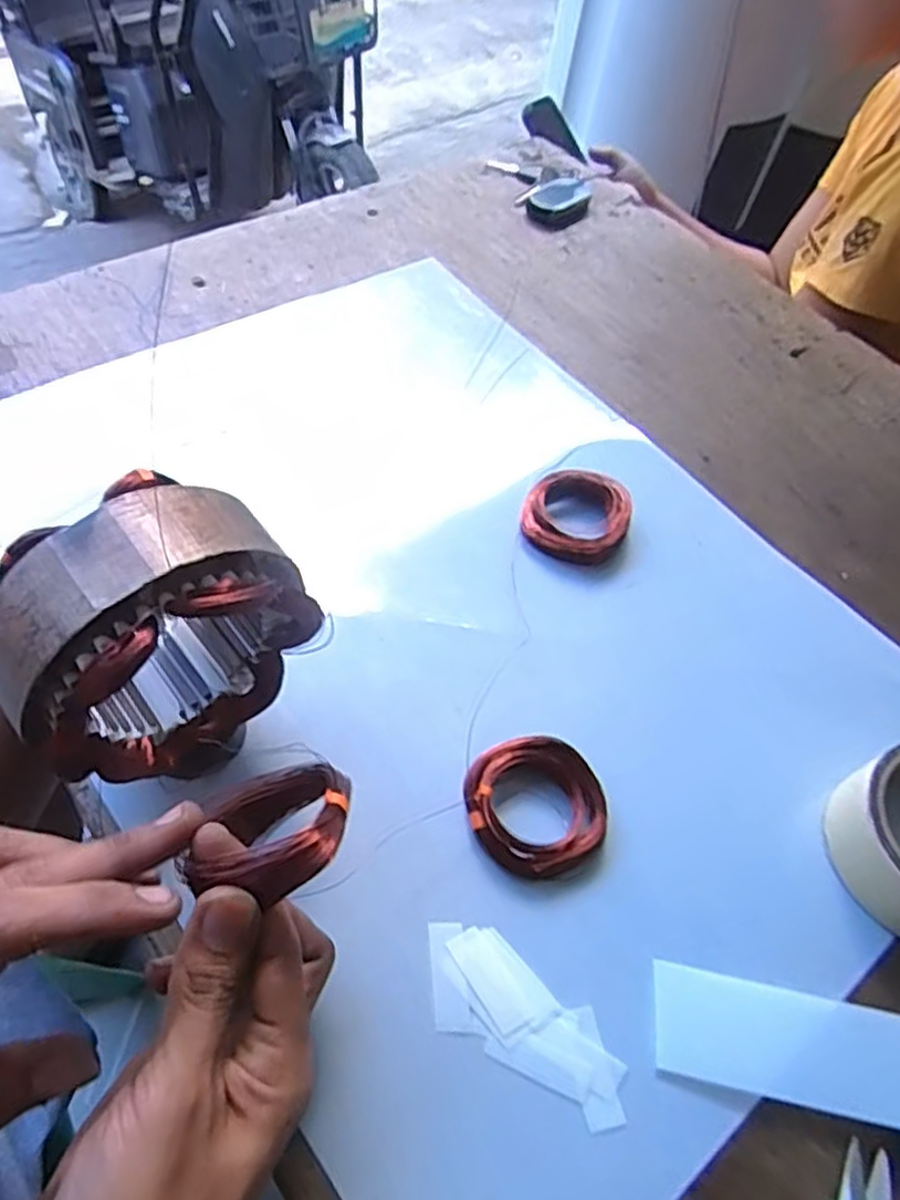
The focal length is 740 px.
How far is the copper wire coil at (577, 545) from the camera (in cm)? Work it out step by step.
Edges: (519, 520), (631, 520)
Actual span ≈ 6.8 cm
Span in the image = 631 − 519 = 112 px
Depth = focal length × actual span ÷ span in the image = 740 × 6.8 ÷ 112 = 44.9 cm
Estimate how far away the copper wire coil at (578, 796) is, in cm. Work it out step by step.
Edges: (465, 808), (607, 809)
Actual span ≈ 6.8 cm
Span in the image = √((607 − 465)² + (809 − 808)²) = 142 px
Depth = focal length × actual span ÷ span in the image = 740 × 6.8 ÷ 142 = 35.4 cm
